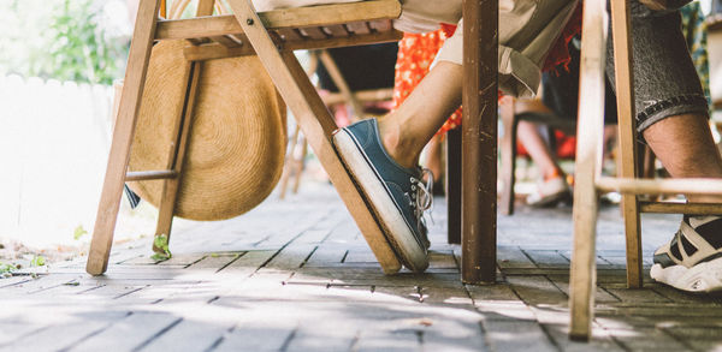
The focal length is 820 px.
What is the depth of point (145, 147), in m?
1.615
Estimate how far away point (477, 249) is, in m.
1.265
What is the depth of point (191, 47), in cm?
154.9
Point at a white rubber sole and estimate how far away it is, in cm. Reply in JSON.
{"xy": [380, 202], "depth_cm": 128.5}
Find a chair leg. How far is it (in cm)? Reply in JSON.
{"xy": [177, 156], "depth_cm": 160.6}
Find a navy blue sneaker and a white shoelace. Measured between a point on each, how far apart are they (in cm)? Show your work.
Navy blue sneaker: at (389, 191), depth ≈ 129.3 cm
White shoelace: at (422, 197), depth ≈ 137.1 cm
Gap across the image ≈ 6.0 cm
Depth gap = 137.1 - 129.3 = 7.8 cm
Distance = √(gap across the image² + depth gap²) = √(6.0² + 7.8²) = 9.8 cm
